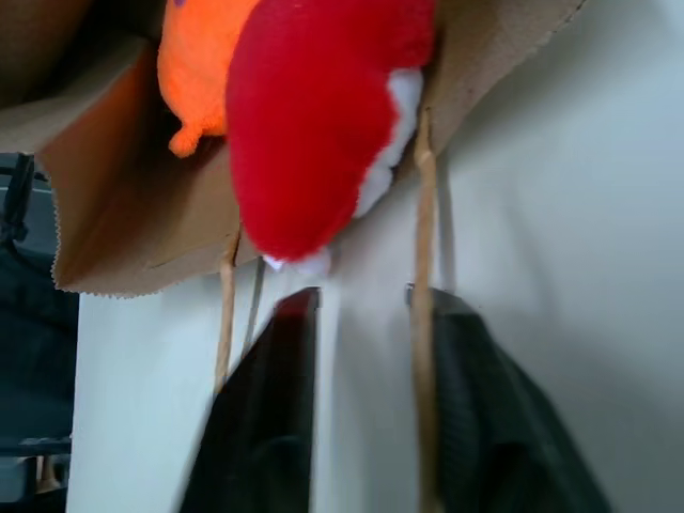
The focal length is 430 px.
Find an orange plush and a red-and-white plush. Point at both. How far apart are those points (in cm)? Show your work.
Orange plush: at (200, 34), depth ≈ 12.4 cm
Red-and-white plush: at (326, 82), depth ≈ 8.3 cm
Offset across the image ≈ 4.9 cm
Depth offset = 12.4 − 8.3 = 4.1 cm
Straight-line distance = √(offset across the image² + depth offset²) = √(4.9² + 4.1²) = 6.4 cm
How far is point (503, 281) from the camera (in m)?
0.096
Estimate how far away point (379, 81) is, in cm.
8.5
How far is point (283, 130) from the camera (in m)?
0.086
